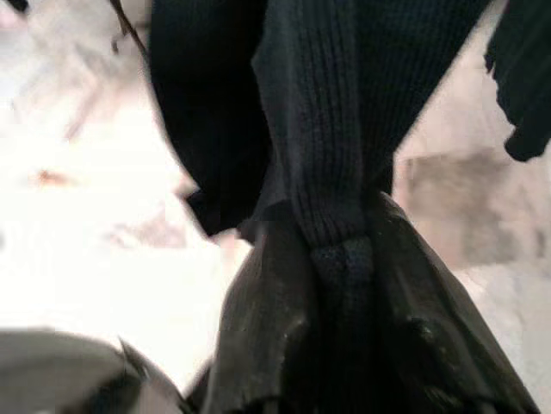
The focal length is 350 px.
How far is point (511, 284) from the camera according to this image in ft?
2.418

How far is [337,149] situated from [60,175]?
48.42 inches

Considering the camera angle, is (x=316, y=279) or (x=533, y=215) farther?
(x=533, y=215)

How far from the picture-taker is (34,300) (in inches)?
34.65

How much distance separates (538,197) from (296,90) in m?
0.985

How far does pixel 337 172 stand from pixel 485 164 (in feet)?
3.208

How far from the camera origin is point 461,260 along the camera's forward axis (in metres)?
0.781

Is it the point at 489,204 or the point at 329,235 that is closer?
the point at 329,235

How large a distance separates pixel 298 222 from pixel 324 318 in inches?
0.74

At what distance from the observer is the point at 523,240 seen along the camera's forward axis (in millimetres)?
782

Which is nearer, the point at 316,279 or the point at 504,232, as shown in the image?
the point at 316,279

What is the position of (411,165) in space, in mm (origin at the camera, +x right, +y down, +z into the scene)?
(356, -97, 911)

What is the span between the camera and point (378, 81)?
6.6 centimetres

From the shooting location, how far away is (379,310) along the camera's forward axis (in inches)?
2.41

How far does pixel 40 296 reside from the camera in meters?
0.882

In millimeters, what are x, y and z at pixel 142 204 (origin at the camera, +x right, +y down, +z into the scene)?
(-375, 7, 975)

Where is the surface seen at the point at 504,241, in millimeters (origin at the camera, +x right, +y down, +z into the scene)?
(519, 88, 788)

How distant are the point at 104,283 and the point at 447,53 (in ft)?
3.152

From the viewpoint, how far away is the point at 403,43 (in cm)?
6.3

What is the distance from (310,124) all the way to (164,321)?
2.750ft

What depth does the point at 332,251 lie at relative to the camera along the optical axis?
2.55 inches
